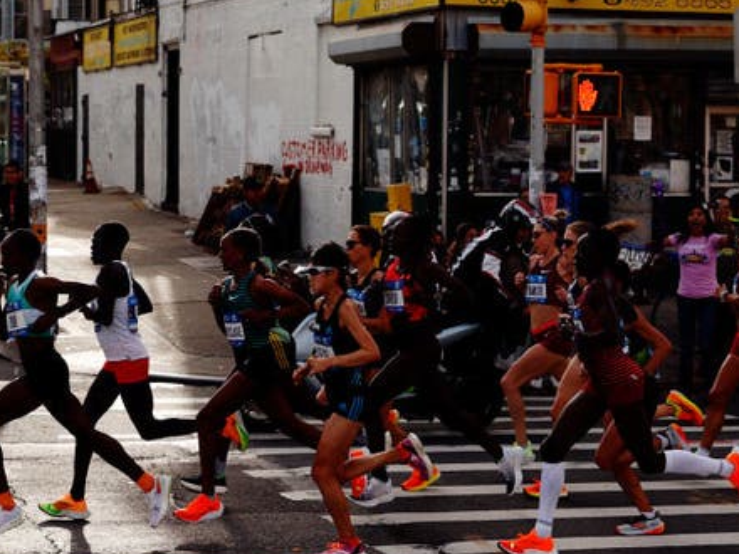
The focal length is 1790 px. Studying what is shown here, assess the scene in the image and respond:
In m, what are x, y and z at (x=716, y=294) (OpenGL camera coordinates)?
(3.51, -0.18, -18.00)

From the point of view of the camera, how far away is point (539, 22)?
16.8 m

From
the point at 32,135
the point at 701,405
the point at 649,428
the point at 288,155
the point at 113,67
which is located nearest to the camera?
the point at 649,428

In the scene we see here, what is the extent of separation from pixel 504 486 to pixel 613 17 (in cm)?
1421

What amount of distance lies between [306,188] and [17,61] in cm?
3231

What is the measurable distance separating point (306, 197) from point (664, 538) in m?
20.3

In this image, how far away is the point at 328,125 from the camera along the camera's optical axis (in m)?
29.5

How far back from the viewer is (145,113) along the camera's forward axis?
41971 mm

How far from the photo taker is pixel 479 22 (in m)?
24.6

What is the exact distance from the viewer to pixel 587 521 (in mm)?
11458

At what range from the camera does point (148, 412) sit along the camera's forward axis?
11.4m

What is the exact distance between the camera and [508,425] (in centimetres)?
1596

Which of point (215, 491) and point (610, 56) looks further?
point (610, 56)

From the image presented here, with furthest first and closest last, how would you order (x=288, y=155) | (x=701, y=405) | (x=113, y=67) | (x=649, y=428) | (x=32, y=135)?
(x=113, y=67), (x=288, y=155), (x=32, y=135), (x=701, y=405), (x=649, y=428)

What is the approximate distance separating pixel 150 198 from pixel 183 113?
11.0ft

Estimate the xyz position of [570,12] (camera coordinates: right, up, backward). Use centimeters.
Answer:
(285, 375, -2528)

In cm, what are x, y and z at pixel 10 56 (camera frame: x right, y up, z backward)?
(-1233, 760, -6213)

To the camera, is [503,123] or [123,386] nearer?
[123,386]

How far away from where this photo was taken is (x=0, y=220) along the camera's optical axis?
27.1m

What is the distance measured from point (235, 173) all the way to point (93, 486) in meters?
22.6

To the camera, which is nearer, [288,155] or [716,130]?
[716,130]

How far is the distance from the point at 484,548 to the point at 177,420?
234 cm

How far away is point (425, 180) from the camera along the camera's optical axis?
85.6 feet
